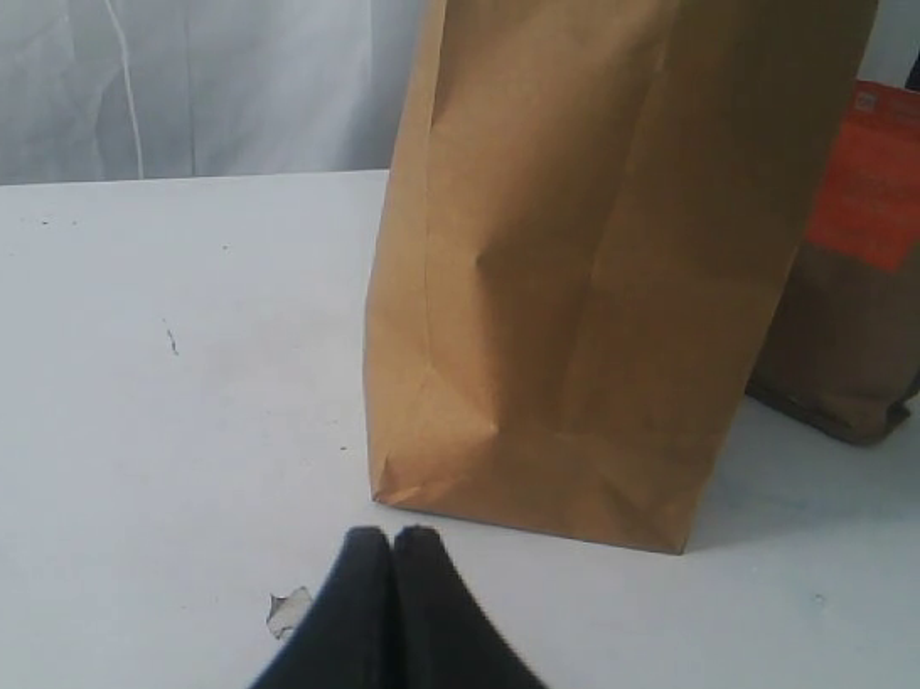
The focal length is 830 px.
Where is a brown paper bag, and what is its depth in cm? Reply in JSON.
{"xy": [610, 160], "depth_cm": 26.4}
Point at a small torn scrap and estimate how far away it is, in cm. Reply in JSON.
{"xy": [288, 610], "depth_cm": 31.9}
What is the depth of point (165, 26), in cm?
70.0
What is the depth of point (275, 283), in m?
0.57
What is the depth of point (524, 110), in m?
0.26
